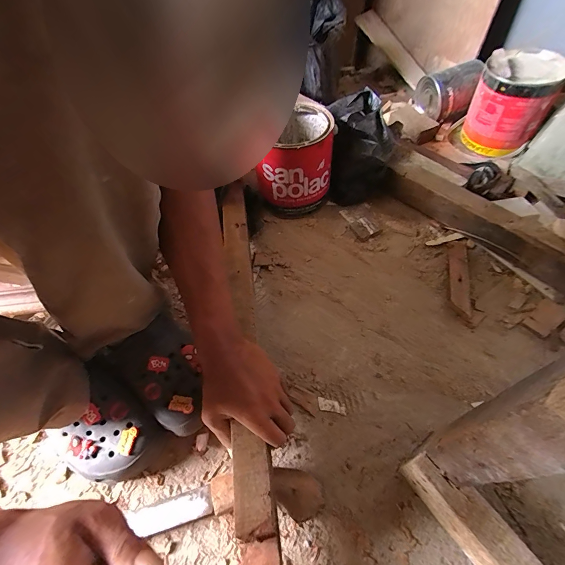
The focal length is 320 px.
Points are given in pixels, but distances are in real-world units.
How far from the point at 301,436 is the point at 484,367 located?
28.9 centimetres

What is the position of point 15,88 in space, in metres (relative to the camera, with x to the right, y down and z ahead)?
(-0.113, -0.082, 0.140)

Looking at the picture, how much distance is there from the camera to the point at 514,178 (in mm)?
676

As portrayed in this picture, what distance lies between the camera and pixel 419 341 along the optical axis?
486 millimetres

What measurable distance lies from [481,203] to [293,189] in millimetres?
325

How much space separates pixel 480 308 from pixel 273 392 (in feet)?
1.249

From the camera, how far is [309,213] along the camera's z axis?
0.652 metres

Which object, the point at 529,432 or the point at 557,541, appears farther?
the point at 557,541

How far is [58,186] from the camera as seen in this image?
0.588ft

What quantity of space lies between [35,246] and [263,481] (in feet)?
0.955

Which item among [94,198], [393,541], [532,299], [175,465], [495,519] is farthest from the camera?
[532,299]

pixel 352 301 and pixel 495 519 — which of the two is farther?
pixel 352 301

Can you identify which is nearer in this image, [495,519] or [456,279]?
[495,519]

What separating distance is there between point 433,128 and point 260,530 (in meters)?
0.815

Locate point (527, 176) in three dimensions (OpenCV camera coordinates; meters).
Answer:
(0.507, -0.218, 0.647)

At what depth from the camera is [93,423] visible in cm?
39.6

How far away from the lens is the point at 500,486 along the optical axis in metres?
0.372

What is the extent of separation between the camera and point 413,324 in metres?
0.506

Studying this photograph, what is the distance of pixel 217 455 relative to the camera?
41.7cm

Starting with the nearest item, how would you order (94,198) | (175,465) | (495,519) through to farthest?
1. (94,198)
2. (495,519)
3. (175,465)

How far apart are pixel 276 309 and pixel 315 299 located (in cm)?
6.9

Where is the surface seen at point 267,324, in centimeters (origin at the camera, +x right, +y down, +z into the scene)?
(-2.5, 7.1, 52.1)

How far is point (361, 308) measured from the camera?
0.527 m
